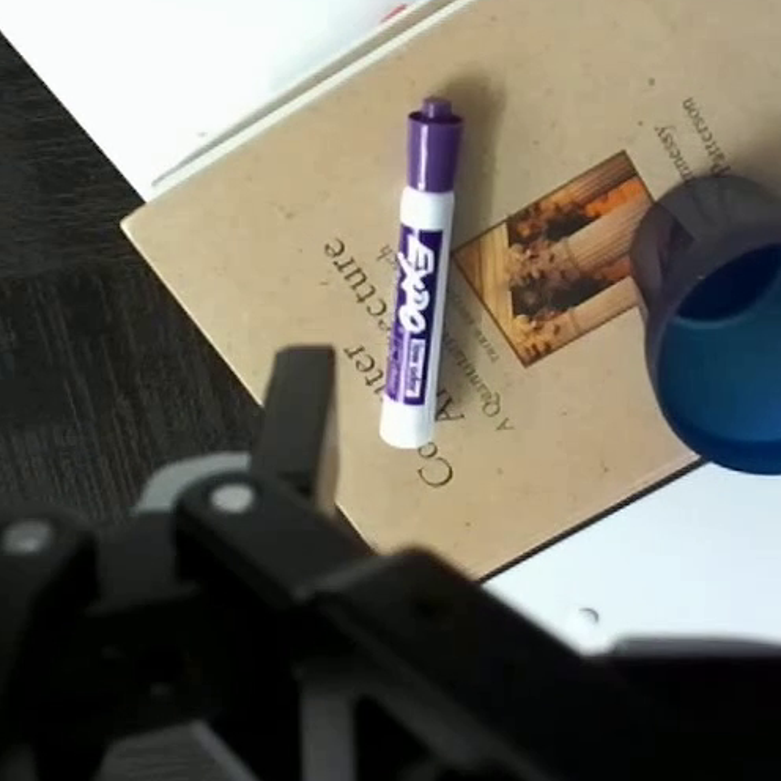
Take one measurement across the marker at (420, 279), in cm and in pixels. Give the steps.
True size ≈ 12.1 cm
Endpoints: (406, 447), (437, 99)
Apparent size = √((437 - 406)² + (447 - 99)²) = 349 px
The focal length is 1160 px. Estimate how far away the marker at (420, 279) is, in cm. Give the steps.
Distance from the camera = focal length × true size / apparent size = 1160 × 12.1 / 349 = 40.2 cm
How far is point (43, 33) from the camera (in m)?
0.46
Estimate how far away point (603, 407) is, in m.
0.42
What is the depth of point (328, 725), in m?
0.10
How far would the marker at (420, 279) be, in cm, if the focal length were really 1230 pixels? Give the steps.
Distance from the camera = focal length × true size / apparent size = 1230 × 12.1 / 349 = 42.6 cm
